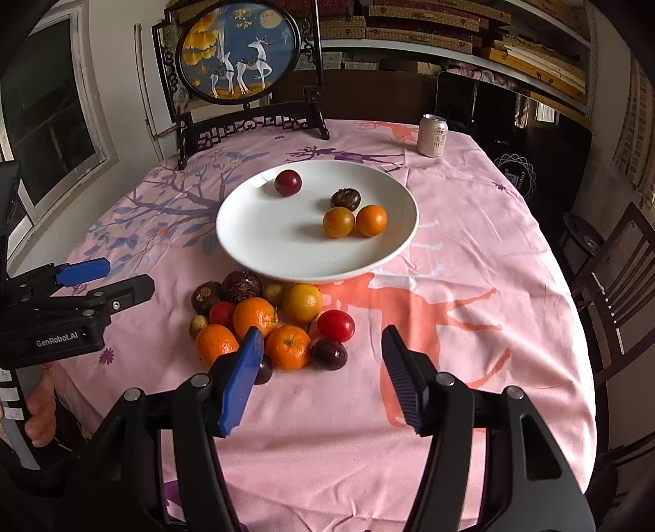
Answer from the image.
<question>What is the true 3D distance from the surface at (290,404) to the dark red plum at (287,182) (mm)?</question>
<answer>about 290 mm</answer>
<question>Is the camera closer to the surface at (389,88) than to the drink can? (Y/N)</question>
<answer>N</answer>
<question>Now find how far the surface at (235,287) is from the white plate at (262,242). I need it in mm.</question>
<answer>about 95 mm</answer>
